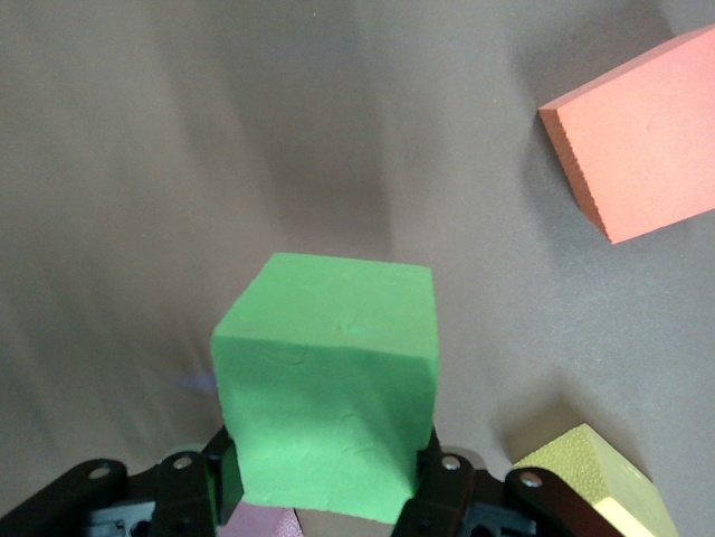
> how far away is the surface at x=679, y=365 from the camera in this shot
The depth is 24.0 centimeters.
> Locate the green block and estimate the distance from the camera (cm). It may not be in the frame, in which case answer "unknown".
x=331, y=386, 11.8 centimeters
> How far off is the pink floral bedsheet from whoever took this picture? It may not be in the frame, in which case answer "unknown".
unknown
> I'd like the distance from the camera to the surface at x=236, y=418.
Approximately 12.6 centimeters.
